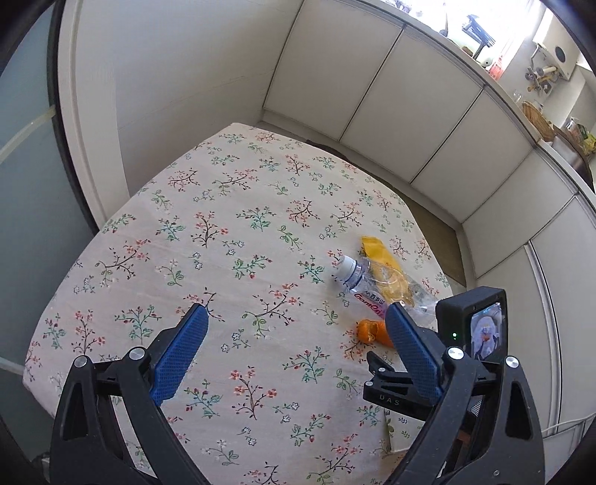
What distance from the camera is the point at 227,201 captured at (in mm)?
337

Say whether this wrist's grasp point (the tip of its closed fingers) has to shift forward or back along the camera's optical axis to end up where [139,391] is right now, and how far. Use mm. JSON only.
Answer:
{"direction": "back", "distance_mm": 84}

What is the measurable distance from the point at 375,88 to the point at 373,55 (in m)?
0.15

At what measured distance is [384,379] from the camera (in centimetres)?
18.0

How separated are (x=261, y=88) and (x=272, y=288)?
35.34 inches

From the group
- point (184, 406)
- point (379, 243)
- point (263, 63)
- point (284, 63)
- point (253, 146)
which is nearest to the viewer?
point (184, 406)

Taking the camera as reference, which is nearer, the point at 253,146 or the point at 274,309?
the point at 274,309

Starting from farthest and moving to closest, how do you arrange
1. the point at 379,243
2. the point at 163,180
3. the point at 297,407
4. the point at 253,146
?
1. the point at 253,146
2. the point at 379,243
3. the point at 163,180
4. the point at 297,407

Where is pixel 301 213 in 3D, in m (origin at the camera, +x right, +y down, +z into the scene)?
(0.006, -0.049, 0.370)

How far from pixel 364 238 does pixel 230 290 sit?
0.746 ft

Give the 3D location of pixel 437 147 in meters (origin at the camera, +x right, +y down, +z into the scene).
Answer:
(0.626, -0.430, 0.826)

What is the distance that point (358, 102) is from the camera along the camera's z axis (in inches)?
32.02

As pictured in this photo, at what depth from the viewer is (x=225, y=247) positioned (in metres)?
0.29

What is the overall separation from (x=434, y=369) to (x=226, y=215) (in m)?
0.32

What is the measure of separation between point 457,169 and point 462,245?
41.7cm

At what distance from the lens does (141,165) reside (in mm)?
425

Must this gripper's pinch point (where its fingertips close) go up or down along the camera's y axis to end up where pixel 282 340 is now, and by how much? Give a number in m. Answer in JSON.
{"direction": "down", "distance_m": 0.078}

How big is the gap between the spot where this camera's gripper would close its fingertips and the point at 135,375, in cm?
9.5

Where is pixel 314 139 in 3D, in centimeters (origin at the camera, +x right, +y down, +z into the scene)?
(8.0, -50.7, 103.4)

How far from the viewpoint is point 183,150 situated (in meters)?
0.57

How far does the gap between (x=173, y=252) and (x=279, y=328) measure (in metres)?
0.16

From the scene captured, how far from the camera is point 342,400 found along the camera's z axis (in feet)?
0.75

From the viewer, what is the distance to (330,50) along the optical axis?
671mm

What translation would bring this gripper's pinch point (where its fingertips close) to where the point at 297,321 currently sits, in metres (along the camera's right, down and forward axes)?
(0.000, 0.061, 0.142)

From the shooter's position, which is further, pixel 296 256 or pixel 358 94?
pixel 358 94

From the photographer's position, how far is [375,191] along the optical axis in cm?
48.2

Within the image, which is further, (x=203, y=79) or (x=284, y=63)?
(x=284, y=63)
